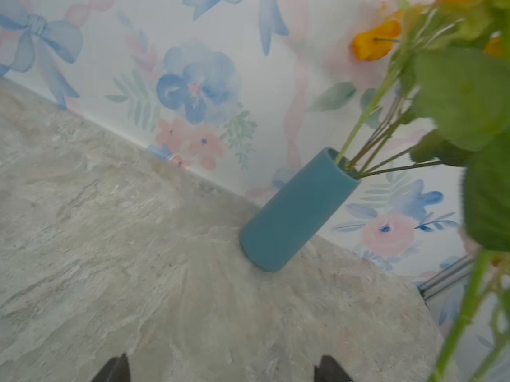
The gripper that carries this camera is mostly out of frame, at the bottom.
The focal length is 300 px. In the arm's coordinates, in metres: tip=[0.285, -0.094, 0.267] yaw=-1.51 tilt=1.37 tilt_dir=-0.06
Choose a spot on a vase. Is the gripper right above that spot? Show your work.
Vase: pixel (302, 206)
Spot straight below the gripper: below the image
Offset right in the image ≈ 0.218 m
Offset up in the image ≈ 0.311 m
Image right, in the arm's axes = (cos(yaw), sin(yaw)) = (cos(-1.51), sin(-1.51)) = (0.061, -0.998)
Image up, in the arm's axes = (-sin(yaw), cos(yaw)) = (0.998, 0.061)
Move = offset right × image right + offset up × image up = 0.218 × (0.061, -0.998) + 0.311 × (0.998, 0.061) = (0.324, -0.199) m
Goal = tip + move = (0.285, -0.094) + (0.324, -0.199) = (0.609, -0.293) m
Distance to move = √(0.324² + (-0.199)²) = 0.380 m
Lined up (within 0.02 m)? 0.380 ≥ 0.02, so no
